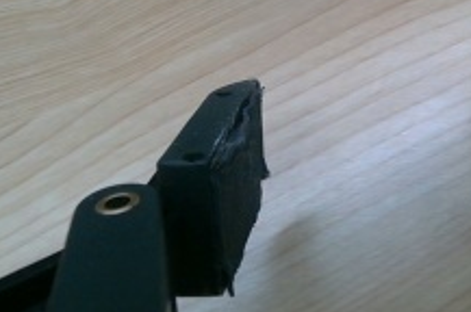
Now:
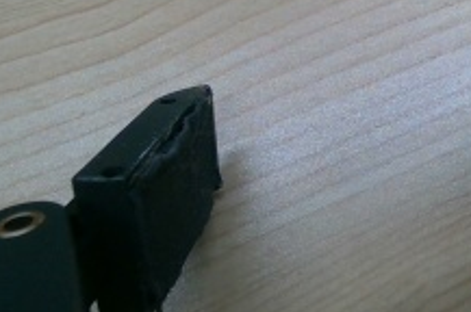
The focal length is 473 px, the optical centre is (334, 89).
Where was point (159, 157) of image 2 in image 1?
on the gripper
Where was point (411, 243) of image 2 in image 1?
out of view
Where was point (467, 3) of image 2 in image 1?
[328, 108]
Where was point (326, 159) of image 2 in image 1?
hidden
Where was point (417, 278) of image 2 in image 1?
out of view
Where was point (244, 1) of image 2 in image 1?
[122, 127]
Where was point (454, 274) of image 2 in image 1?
out of view
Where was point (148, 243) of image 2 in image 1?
on the gripper
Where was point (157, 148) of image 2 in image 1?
on the gripper
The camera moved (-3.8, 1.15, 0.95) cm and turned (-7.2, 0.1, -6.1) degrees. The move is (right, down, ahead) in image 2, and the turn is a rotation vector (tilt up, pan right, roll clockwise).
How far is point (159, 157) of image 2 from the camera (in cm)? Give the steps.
Same point in image 1: it moves with the camera, so can't triangulate
Depth ~ 6.6 cm
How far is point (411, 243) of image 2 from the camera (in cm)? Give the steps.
Same point in image 1: out of view, so can't triangulate
Depth ~ 9.8 cm
